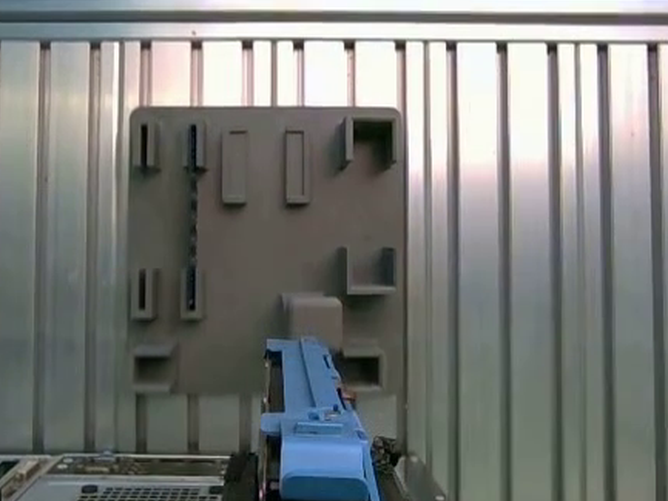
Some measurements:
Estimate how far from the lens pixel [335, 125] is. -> 46.1 cm.
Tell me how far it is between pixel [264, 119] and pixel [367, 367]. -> 19.7 cm.
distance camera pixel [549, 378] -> 48.8 cm.
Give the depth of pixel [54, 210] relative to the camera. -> 44.8 cm.
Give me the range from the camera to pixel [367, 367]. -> 44.1 cm.
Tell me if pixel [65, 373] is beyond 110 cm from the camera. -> No.
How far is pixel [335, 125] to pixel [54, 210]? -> 22.4 cm.
